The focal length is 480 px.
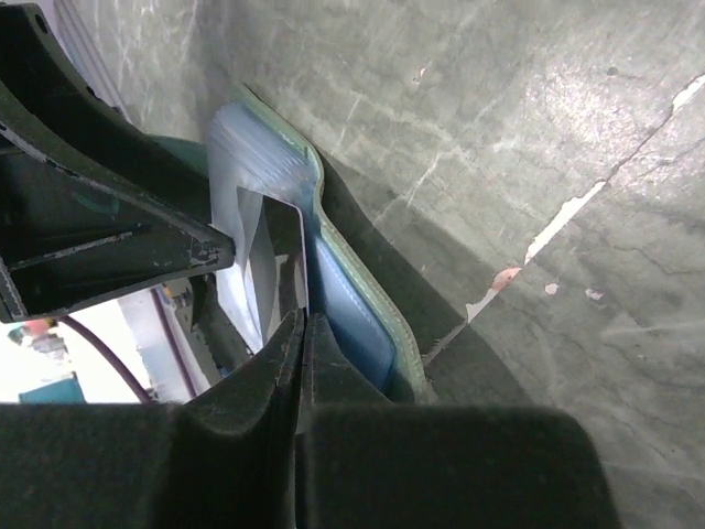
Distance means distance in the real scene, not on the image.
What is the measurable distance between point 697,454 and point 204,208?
20.1 centimetres

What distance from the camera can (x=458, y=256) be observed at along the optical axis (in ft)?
0.409

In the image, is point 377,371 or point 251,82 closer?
point 377,371

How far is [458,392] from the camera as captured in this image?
141 mm

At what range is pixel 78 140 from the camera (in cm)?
19.8

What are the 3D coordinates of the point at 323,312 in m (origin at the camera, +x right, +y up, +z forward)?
(-0.009, -0.015, 0.151)

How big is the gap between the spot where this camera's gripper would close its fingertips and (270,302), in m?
0.035

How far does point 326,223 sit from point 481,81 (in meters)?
0.066

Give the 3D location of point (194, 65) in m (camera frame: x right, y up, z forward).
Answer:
(-0.079, 0.099, 0.232)

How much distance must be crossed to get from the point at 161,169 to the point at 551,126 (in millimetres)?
177

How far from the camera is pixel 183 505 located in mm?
35

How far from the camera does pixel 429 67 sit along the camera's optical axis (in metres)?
0.114

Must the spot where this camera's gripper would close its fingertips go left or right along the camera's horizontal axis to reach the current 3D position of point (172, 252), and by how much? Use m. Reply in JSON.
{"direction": "left", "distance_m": 0.058}

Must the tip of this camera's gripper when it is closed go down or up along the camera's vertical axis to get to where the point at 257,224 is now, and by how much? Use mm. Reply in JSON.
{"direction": "up", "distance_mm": 33}

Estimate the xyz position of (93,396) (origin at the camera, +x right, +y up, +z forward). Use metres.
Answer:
(-1.292, -0.655, 2.297)

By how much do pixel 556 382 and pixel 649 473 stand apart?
2.4cm

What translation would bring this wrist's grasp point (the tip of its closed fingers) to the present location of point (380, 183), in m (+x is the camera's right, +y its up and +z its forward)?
(0.023, 0.042, -0.007)

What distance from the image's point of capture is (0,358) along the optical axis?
2430 millimetres

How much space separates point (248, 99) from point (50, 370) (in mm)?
2831

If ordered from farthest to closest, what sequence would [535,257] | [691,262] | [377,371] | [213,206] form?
[213,206]
[377,371]
[535,257]
[691,262]

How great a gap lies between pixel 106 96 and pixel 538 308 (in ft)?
1.450

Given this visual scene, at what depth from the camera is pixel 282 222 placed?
0.160m

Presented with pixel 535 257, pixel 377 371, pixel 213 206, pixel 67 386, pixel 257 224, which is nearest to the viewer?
pixel 535 257

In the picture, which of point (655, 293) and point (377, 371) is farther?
point (377, 371)

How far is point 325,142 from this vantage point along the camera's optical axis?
15.9 cm

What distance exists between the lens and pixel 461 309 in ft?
0.426
